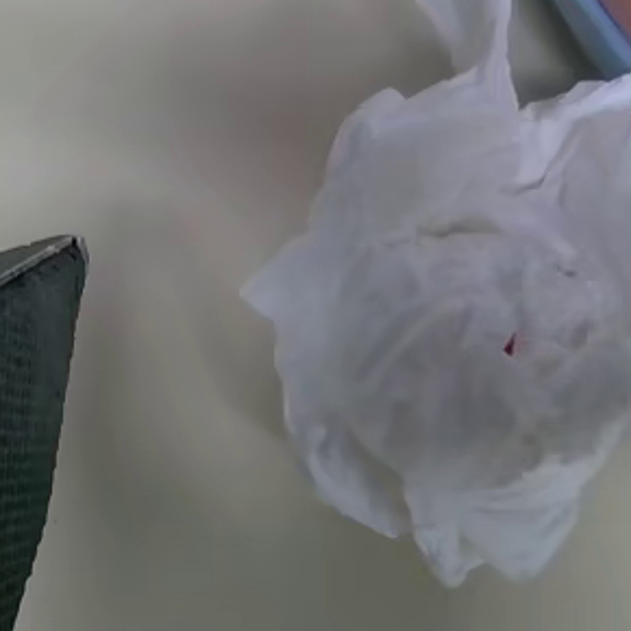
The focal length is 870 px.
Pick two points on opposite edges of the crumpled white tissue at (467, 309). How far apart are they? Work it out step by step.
True size: about 6.5 cm
Opposite edges: (351, 519), (594, 82)
Size in pixels = sqrt((594 - 351)^2 + (519 - 82)^2) = 500 px
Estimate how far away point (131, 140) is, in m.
0.141
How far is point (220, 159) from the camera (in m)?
0.141
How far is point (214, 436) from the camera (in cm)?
12.0
